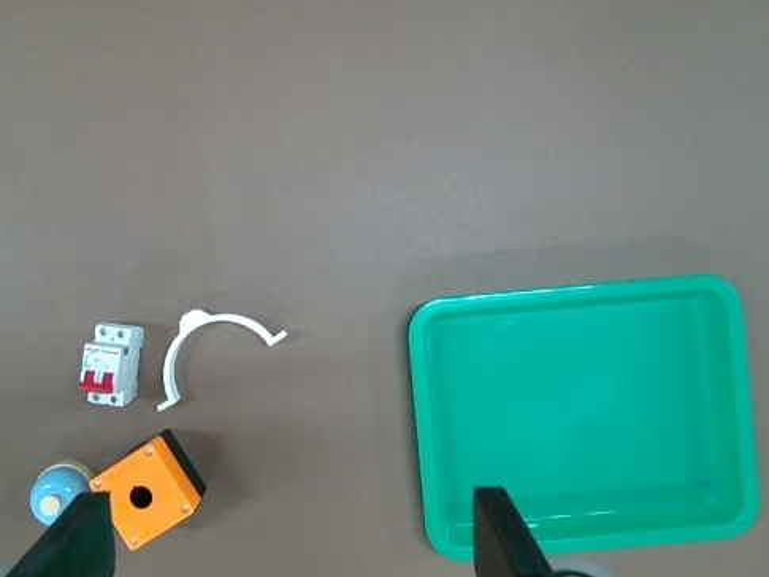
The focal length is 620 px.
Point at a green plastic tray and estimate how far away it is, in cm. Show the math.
Location: (595, 400)
Edge pixels: (418, 433), (748, 403)
Size in pixels = √((748 − 418)² + (433 − 403)²) = 331 px
True size ≈ 33.0 cm
Depth = focal length × true size ÷ size in pixels = 620 × 33.0 ÷ 331 = 61.8 cm
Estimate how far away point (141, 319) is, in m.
0.635
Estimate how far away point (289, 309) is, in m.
0.633
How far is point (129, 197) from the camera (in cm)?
63.4
